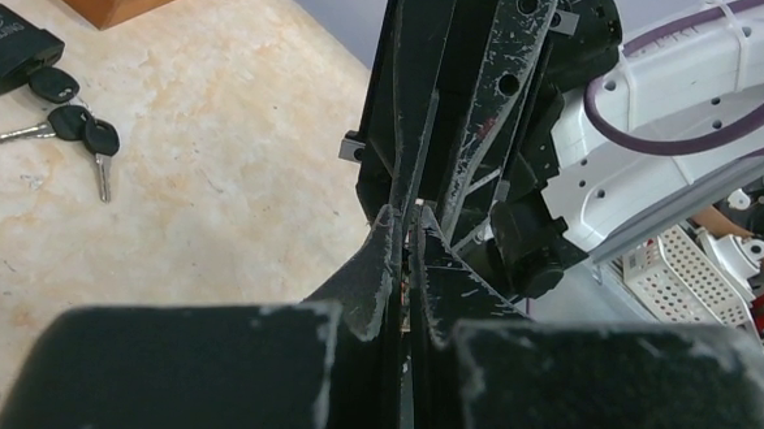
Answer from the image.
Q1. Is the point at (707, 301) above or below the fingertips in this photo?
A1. below

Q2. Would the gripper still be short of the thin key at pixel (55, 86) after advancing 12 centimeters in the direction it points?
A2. yes

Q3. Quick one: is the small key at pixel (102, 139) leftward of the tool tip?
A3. yes

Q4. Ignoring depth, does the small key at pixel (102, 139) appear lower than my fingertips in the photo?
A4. no

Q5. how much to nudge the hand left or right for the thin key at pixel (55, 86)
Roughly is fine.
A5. left by 10 inches

